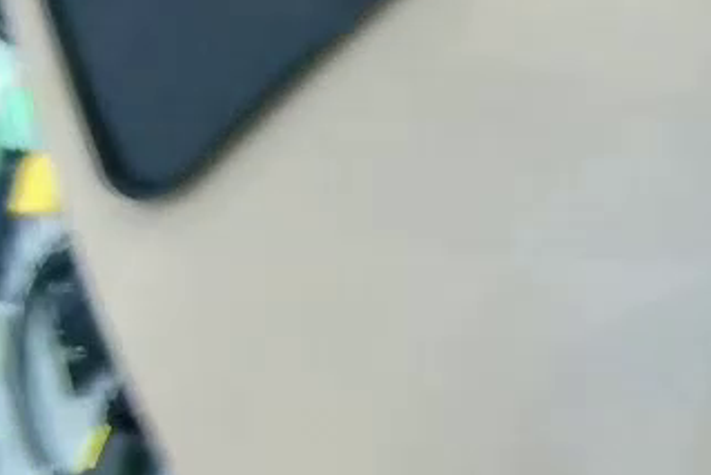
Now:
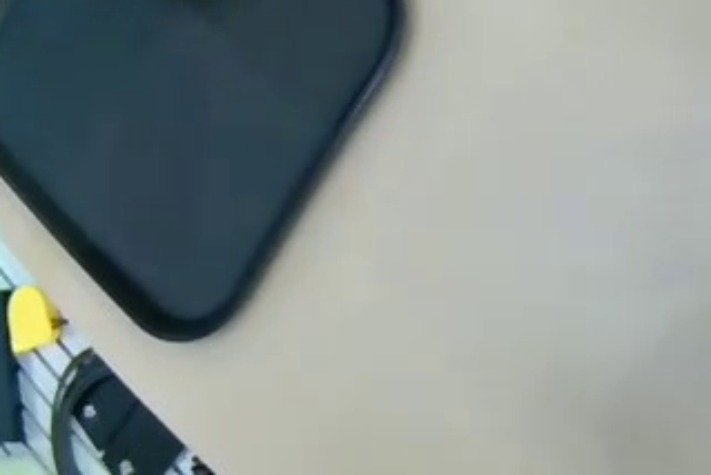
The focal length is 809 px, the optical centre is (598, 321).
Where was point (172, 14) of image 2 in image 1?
out of view
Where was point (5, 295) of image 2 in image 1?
[25, 155]
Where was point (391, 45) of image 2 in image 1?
out of view
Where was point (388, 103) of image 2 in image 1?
[406, 6]
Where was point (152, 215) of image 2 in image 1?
[153, 72]
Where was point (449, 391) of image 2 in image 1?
[362, 320]
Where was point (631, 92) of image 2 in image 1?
[659, 40]
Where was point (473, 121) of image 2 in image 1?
[483, 38]
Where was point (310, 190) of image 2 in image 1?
[301, 76]
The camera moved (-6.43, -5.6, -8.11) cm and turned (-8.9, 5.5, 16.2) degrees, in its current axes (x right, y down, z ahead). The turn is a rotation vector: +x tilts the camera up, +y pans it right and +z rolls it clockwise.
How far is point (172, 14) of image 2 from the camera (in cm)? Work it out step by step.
Same point in image 1: out of view, so can't triangulate
Depth by eye: about 43.0 cm
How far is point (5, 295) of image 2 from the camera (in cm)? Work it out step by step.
Same point in image 1: (25, 155)
Lens distortion: too large to triangulate
Depth by eye: about 62.4 cm
